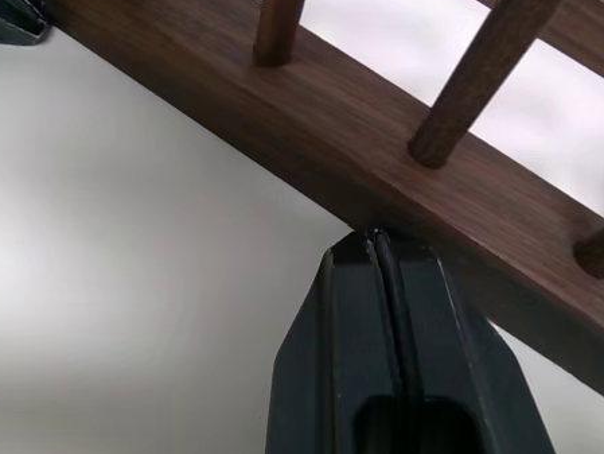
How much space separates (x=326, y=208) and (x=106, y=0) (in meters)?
0.06

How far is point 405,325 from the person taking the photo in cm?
6.7

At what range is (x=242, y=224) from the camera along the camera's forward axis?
0.347ft

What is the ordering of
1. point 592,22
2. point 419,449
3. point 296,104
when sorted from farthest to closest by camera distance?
1. point 592,22
2. point 296,104
3. point 419,449

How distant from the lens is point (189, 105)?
11.4cm

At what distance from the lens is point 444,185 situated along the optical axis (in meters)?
0.10

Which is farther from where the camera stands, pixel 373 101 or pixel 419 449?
pixel 373 101

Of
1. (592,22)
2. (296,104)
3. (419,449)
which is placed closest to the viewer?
(419,449)

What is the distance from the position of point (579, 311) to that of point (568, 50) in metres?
0.10

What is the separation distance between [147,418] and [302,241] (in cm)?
4.2

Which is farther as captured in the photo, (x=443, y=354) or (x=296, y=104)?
(x=296, y=104)

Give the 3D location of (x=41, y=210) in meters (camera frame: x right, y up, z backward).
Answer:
(-0.049, 0.003, -0.102)

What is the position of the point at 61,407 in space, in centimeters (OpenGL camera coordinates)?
(-4.0, -3.0, -9.0)

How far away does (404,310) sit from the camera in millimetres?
69

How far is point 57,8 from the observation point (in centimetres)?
11.6

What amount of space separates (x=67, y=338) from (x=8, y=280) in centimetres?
1.5

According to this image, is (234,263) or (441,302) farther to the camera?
(234,263)

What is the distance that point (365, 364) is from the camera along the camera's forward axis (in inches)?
2.46

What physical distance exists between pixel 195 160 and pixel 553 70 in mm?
114

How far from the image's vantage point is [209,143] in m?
0.11

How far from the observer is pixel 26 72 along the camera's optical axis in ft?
0.38

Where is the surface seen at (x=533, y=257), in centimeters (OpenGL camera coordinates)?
(4.1, -0.6, -9.3)

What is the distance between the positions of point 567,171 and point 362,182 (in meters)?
0.07
